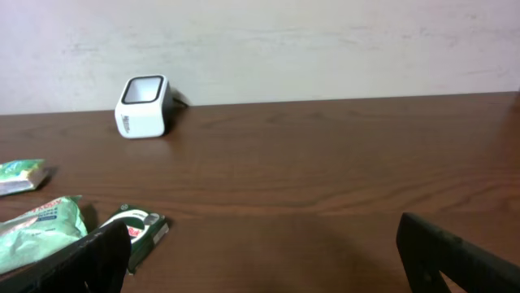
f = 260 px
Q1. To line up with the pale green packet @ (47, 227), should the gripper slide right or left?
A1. left

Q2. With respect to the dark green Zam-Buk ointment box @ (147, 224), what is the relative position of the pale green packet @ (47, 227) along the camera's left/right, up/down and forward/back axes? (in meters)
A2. 0.104 left, 0.002 down, 0.007 back

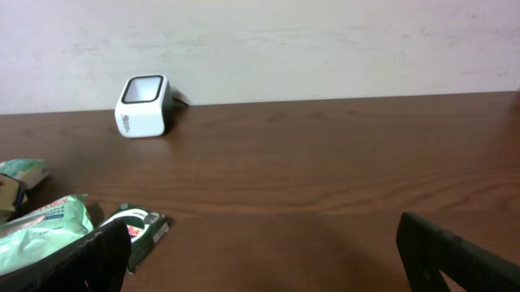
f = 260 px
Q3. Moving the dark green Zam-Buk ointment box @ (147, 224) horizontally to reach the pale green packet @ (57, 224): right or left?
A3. left

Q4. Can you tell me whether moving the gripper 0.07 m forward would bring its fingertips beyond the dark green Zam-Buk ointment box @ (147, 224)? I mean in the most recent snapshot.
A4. no

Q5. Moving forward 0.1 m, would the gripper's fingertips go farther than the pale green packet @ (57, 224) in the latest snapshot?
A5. no

